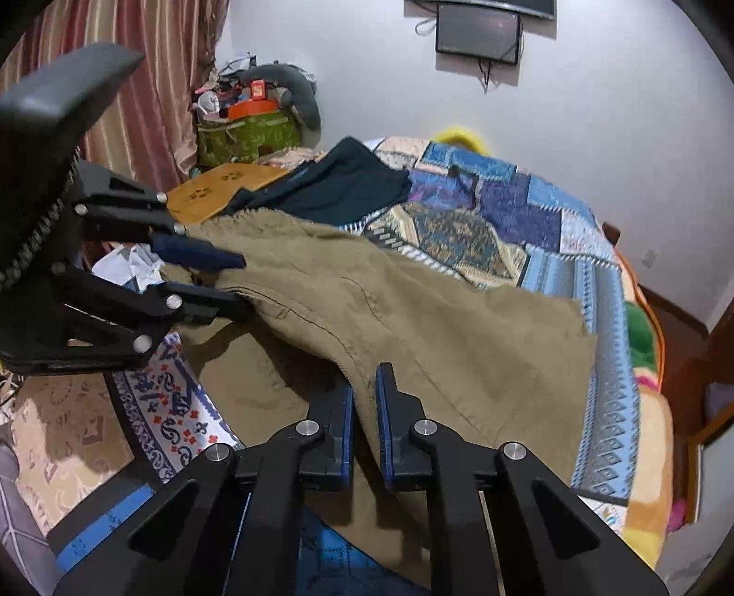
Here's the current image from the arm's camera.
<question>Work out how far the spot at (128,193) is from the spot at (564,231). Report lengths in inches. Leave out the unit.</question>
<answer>24.8</answer>
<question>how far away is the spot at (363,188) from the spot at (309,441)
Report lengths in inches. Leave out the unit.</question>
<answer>19.9</answer>
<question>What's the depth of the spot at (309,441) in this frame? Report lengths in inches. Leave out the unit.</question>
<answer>2.9</answer>
